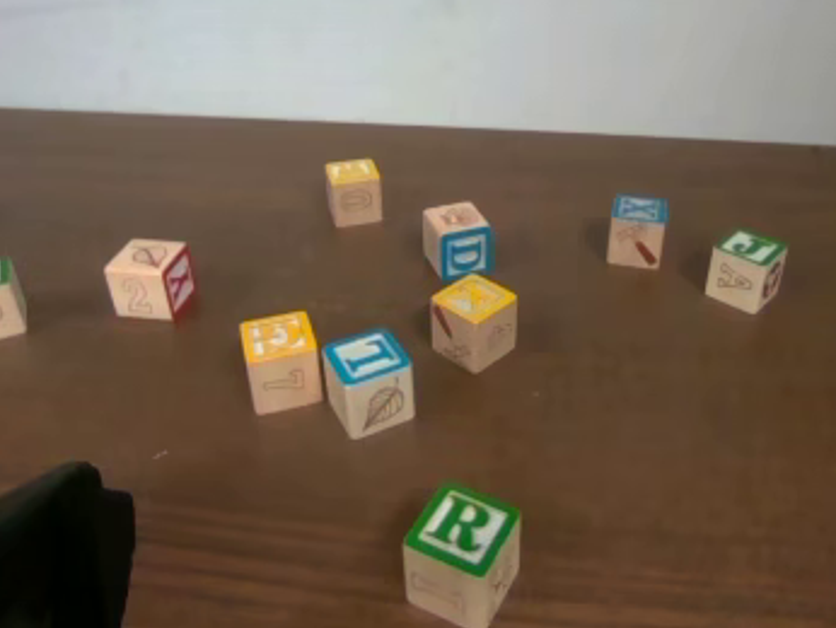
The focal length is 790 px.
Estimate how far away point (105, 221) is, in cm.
49.5
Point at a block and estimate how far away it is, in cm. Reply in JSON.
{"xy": [465, 537], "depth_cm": 25.7}
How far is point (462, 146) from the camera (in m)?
0.60
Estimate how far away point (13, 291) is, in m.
0.38
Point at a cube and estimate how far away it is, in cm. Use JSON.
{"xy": [368, 370], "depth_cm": 32.7}
